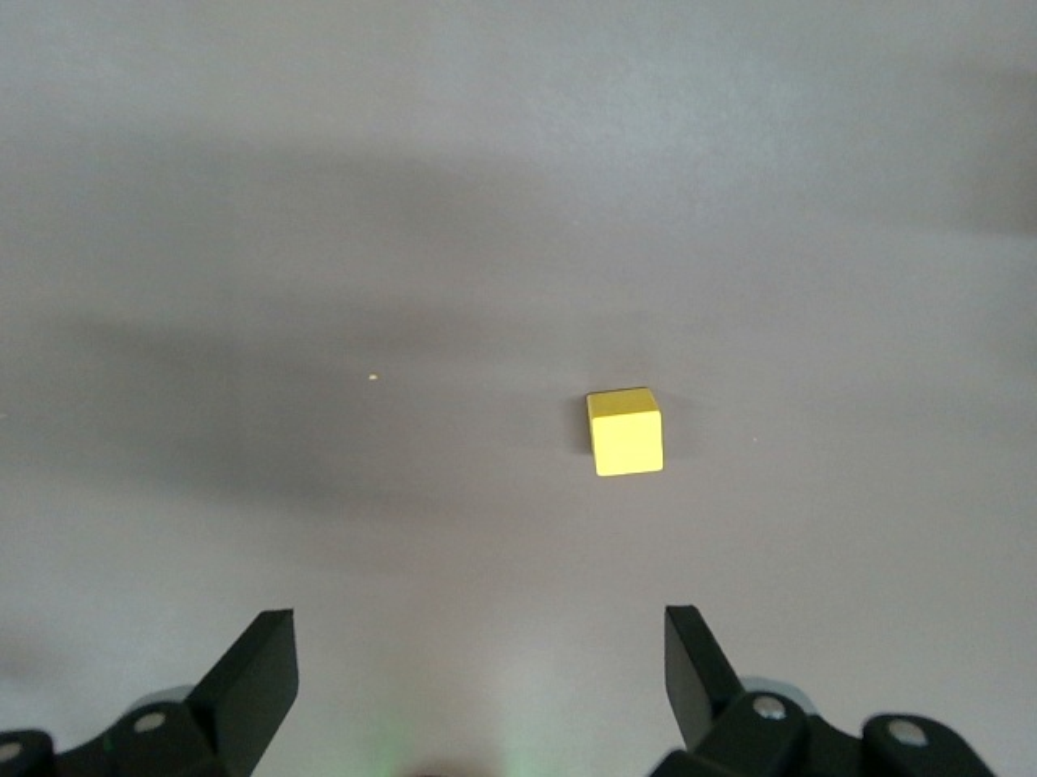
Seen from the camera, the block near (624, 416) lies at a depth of 45.4 centimeters.
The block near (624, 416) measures 5.0 centimeters across.
